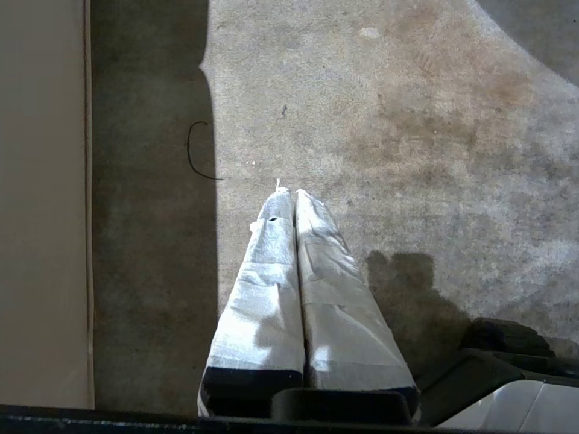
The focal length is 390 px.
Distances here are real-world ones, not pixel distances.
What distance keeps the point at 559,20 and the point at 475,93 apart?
16.4 cm

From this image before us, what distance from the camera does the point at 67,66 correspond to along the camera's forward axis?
353 mm

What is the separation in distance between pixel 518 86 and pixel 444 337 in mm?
392

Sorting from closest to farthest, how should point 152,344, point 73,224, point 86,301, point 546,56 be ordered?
point 73,224
point 86,301
point 152,344
point 546,56

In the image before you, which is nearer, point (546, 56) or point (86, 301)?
point (86, 301)

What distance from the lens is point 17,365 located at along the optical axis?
0.864 ft

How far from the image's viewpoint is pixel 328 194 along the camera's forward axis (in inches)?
23.15

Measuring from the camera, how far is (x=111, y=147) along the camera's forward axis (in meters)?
0.565

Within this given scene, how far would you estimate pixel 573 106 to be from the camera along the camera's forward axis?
0.617 metres

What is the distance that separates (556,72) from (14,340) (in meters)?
0.755

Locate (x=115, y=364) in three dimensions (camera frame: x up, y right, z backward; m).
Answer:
(-0.223, -0.263, -0.563)

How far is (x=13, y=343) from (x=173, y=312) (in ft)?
1.043

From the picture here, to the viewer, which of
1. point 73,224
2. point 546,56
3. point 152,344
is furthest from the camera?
point 546,56

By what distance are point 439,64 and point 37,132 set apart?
548 millimetres

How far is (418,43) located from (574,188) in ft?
1.041

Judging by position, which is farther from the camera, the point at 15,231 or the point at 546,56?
the point at 546,56

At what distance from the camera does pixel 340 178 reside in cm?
59.2

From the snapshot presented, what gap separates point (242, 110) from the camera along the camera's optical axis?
0.582 metres

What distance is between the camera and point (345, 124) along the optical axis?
23.35 inches

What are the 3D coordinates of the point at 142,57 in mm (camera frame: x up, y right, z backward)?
(240, -222, -570)

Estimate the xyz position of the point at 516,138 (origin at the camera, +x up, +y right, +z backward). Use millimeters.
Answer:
(116, 336, -611)

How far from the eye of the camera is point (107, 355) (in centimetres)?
56.1

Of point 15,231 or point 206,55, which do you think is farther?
point 206,55
